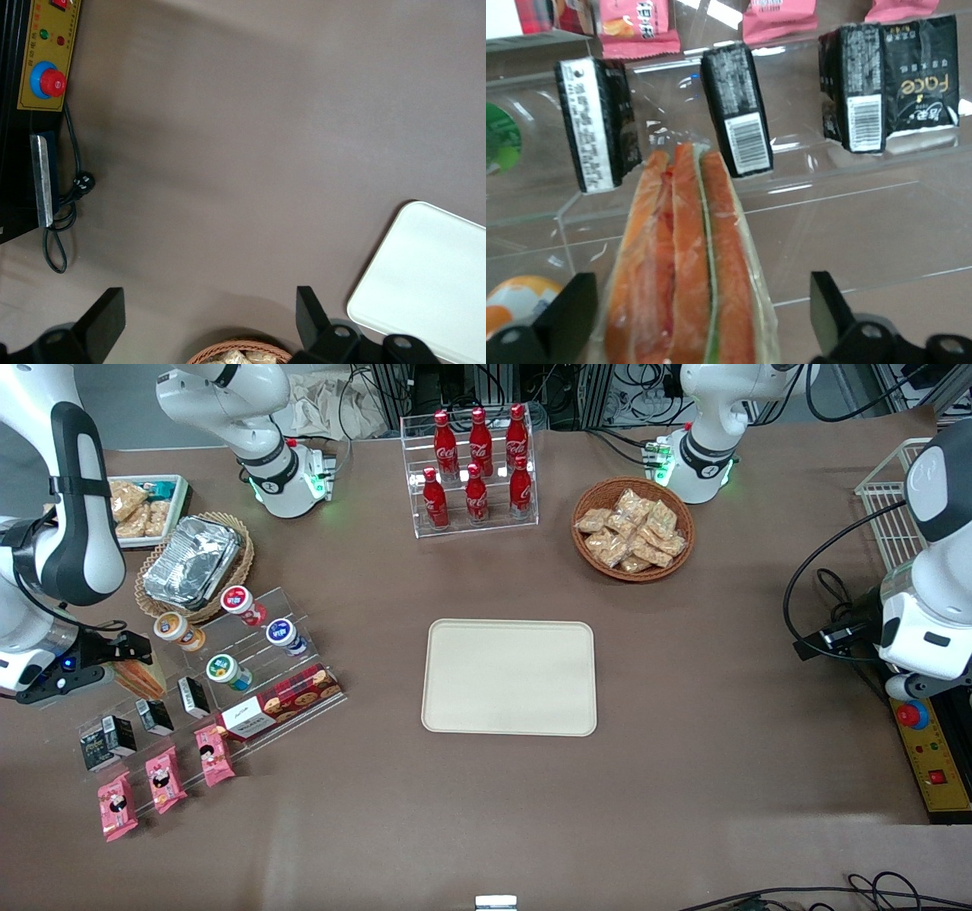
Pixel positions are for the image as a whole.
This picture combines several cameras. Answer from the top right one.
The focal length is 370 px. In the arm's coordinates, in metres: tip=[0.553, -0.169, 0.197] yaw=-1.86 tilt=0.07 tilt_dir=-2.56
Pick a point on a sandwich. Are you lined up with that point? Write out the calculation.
Sandwich: at (683, 265)
Where the gripper would land: (707, 276)
Offset right in the picture ≈ -0.008 m
Offset up in the picture ≈ 0.014 m
Picture right, in the arm's axes = (cos(yaw), sin(yaw)) = (cos(-1.86), sin(-1.86)) = (-0.285, -0.958)
Picture up, in the arm's axes = (-sin(yaw), cos(yaw)) = (0.958, -0.285)
Move = offset right × picture right + offset up × picture up = -0.008 × (-0.285, -0.958) + 0.014 × (0.958, -0.285) = (0.016, 0.004) m
New position = tip + move = (0.553, -0.169) + (0.016, 0.004) = (0.569, -0.165) m
Length of the move = √(0.016² + 0.004²) = 0.016 m
Lined up (within 0.02 m)? 0.016 < 0.02, so yes
